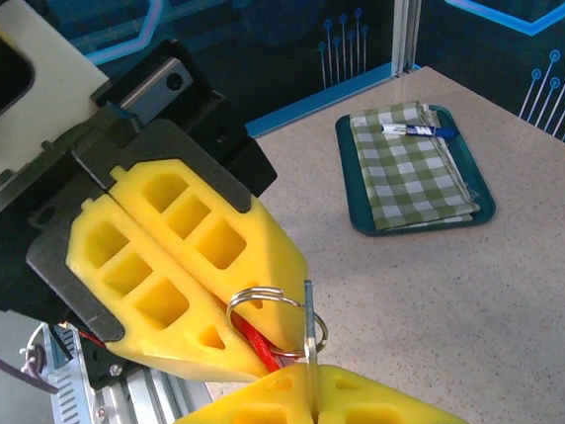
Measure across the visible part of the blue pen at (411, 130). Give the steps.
Actual size ≈ 13.6 cm
Edge pixels: (381, 128), (457, 133)
Apparent size = sqrt((457 - 381)^2 + (133 - 128)^2) = 76 px
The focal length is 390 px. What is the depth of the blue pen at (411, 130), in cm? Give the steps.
Distance = focal length * actual size / apparent size = 390 * 13.6 / 76 = 69.8 cm
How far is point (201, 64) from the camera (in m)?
0.695
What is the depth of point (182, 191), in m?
0.107
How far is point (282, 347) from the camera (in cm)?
9.1
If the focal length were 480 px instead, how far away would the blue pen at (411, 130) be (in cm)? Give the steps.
Distance = focal length * actual size / apparent size = 480 * 13.6 / 76 = 85.9 cm
